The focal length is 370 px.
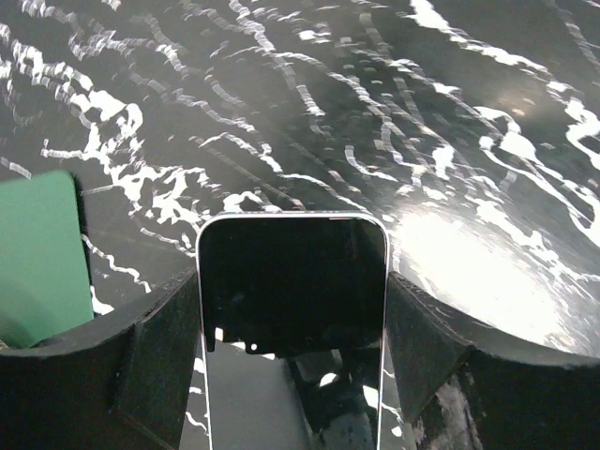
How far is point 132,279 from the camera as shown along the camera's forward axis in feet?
0.93

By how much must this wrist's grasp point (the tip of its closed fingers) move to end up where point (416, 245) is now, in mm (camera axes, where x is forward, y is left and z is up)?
(101, -81, 8)

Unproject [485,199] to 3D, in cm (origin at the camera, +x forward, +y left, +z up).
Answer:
(24.4, -12.3, 2.0)

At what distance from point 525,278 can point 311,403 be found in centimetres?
17.3

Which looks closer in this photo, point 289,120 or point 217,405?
point 217,405

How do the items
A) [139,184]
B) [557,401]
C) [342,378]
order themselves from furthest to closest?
[139,184] > [342,378] > [557,401]

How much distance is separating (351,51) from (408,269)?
16.0cm

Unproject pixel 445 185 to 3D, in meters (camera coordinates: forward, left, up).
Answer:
(0.248, -0.098, 0.029)

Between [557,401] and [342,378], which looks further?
[342,378]

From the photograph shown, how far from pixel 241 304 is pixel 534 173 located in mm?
213

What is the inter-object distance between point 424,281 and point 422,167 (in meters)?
0.08

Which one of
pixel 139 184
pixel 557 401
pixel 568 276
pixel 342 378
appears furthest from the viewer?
pixel 139 184

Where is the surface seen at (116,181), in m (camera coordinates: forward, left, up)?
(0.287, 0.146, 0.037)

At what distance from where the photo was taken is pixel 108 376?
0.208 feet

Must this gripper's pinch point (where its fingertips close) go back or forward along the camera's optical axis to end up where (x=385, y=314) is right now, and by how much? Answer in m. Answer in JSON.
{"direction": "back", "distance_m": 0.022}

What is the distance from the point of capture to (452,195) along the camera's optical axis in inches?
9.74

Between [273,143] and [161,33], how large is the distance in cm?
12.8

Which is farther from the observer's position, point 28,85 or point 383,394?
point 28,85

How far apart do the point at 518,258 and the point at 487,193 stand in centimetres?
4.8

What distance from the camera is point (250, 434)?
156 millimetres

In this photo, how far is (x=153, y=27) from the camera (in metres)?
0.28

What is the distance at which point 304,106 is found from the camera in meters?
0.26

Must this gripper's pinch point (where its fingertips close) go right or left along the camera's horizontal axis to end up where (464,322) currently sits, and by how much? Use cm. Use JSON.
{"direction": "right", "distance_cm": 4.1}

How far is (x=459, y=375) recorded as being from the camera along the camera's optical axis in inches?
2.74

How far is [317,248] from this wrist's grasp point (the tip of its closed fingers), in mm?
18

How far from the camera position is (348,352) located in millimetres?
148

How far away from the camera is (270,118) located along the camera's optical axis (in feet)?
0.88
